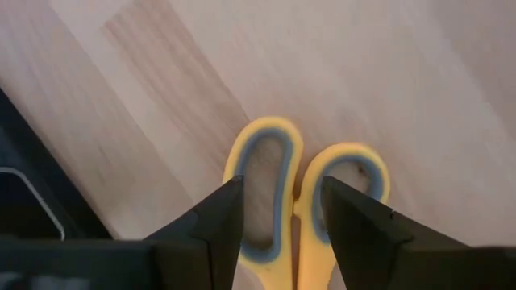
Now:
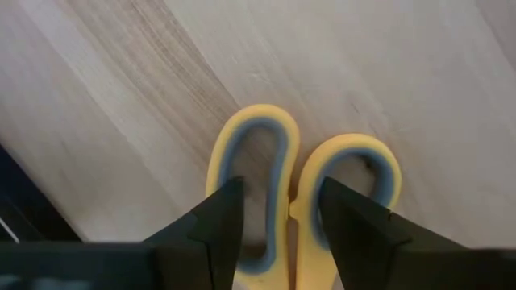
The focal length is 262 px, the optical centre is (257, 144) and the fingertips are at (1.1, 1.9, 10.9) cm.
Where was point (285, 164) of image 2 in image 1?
[290, 168]
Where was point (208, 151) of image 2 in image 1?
[222, 157]
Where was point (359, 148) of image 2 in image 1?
[354, 155]
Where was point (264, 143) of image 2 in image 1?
[272, 152]
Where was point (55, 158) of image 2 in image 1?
[94, 160]
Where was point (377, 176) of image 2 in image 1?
[369, 178]
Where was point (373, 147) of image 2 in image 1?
[365, 153]
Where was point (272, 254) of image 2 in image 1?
[277, 246]
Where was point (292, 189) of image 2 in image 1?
[295, 190]
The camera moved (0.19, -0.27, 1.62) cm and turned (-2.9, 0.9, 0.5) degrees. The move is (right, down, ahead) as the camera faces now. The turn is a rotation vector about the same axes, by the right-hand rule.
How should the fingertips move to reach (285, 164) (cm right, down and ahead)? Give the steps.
Match in image 1: (290, 168)
Lens distortion: small, but the point shifts too little to triangulate reliably
Depth by eye ~ 9.5 cm
Right of the camera = (x - centre x) * depth / focal length = (285 - 257) * 9.5 / 262 = 1.0 cm
Down from the camera = (y - centre y) * depth / focal length = (164 - 144) * 9.5 / 262 = 0.7 cm
From the fingertips = (right, down, depth) - fingertips = (1.0, 0.7, 9.5) - (1.1, 1.9, 10.9) = (-0.1, -1.2, -1.4) cm
Between the fingers? maybe
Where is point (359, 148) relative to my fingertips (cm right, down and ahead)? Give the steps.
Match in image 1: (354, 155)
Lens distortion: small
Without the rotation = (354, 155) rotated by (2.9, -0.9, -0.5) degrees = (349, 141)
Shift in x = 349 - 359 = -10 px
Pixels from centre = 349 - 257 = 92 px
Depth = (focal length * move right - pixels from centre * move ahead) / shift = (262 * 0.19 - 92 * 1.62) / (-10) = (49.78 - 149.04) / (-10) = -99.26 / (-10) = 9.9 cm
Right of the camera = (x - centre x) * depth / focal length = (359 - 257) * 9.9 / 262 = 3.9 cm
Down from the camera = (y - centre y) * depth / focal length = (148 - 144) * 9.9 / 262 = 0.2 cm
From the fingertips = (right, down, depth) - fingertips = (3.9, 0.2, 9.9) - (1.1, 1.9, 10.9) = (2.8, -1.7, -1.0) cm
Between the fingers? no
